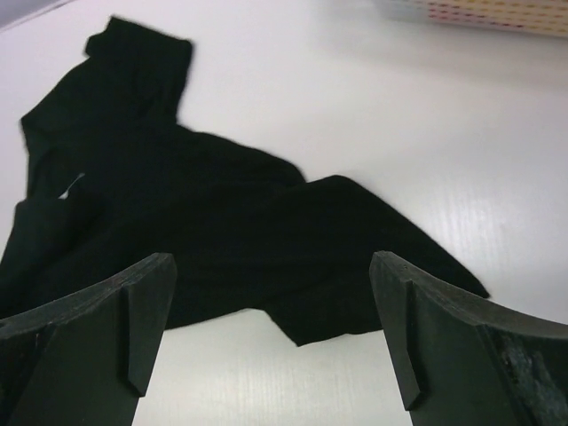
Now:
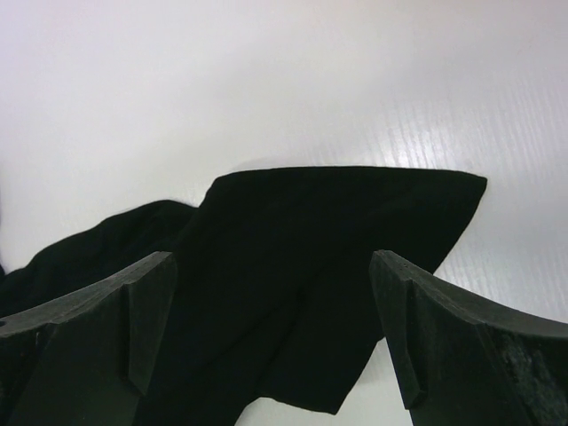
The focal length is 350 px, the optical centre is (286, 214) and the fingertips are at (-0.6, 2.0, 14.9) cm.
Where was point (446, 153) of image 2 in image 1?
[487, 217]
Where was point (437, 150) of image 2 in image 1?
[480, 214]
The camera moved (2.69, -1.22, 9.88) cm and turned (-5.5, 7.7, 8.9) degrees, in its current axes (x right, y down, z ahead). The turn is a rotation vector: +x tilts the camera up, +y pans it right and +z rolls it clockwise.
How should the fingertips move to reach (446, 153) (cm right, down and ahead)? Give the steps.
Same point in image 1: (487, 217)
Lens distortion: small
Corrected for the turn = (487, 217) rotated by (5.5, -7.7, -8.9) degrees = (426, 158)
Shift in x = 426 - 446 = -20 px
Pixels from centre = 426 - 286 = 140 px
Depth = (focal length * move right - pixels from centre * move ahead) / shift = (350 * 2.69 - 140 * 9.88) / (-20) = (941.5 - 1383.2) / (-20) = -441.7 / (-20) = 22.1 cm
Right of the camera = (x - centre x) * depth / focal length = (446 - 286) * 22.1 / 350 = 10.1 cm
Down from the camera = (y - centre y) * depth / focal length = (153 - 214) * 22.1 / 350 = -3.9 cm
From the fingertips = (right, down, depth) - fingertips = (10.1, -3.9, 22.1) - (-0.6, 2.0, 14.9) = (10.7, -5.9, 7.2) cm
Between the fingers? no
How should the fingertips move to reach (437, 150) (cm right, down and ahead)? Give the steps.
Same point in image 1: (480, 214)
Lens distortion: small, but the point shifts too little to triangulate reliably
Estimated depth: about 22.3 cm
Right of the camera = (x - centre x) * depth / focal length = (437 - 286) * 22.3 / 350 = 9.6 cm
Down from the camera = (y - centre y) * depth / focal length = (150 - 214) * 22.3 / 350 = -4.1 cm
From the fingertips = (right, down, depth) - fingertips = (9.6, -4.1, 22.3) - (-0.6, 2.0, 14.9) = (10.2, -6.1, 7.4) cm
Between the fingers? no
